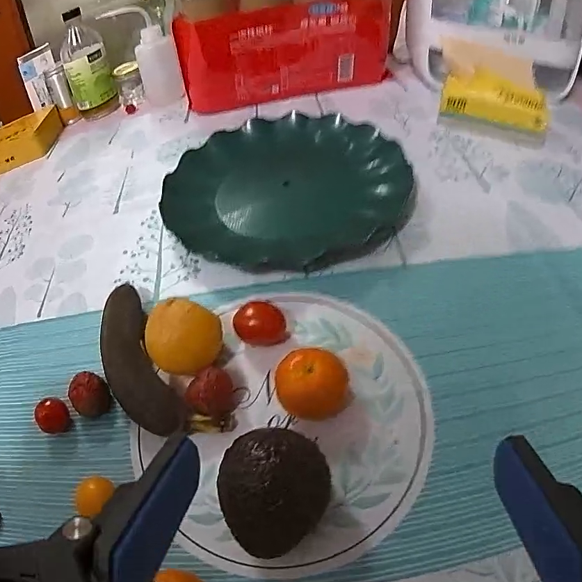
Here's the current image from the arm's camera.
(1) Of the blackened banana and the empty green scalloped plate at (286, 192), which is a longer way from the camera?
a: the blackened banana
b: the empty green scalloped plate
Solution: b
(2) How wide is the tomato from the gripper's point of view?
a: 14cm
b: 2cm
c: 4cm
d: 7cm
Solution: c
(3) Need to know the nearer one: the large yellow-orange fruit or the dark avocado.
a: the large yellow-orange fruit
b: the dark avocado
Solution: b
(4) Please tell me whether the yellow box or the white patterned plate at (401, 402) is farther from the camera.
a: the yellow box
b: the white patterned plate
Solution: a
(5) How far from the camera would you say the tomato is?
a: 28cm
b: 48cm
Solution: a
